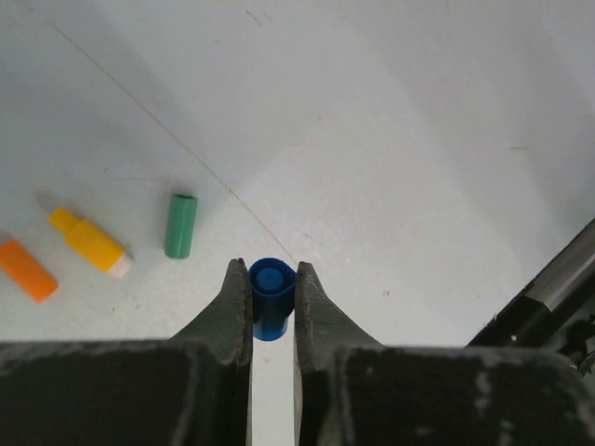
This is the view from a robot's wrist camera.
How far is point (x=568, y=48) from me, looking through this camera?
It's about 24.1 centimetres away.
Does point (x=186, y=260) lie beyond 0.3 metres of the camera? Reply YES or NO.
NO.
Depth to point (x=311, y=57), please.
Its depth is about 20.0 centimetres.
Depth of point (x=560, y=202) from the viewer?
Its depth is about 26.2 centimetres.
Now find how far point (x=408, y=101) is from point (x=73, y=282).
About 19.6 centimetres, straight-line.
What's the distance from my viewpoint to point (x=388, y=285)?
23.8 centimetres from the camera.
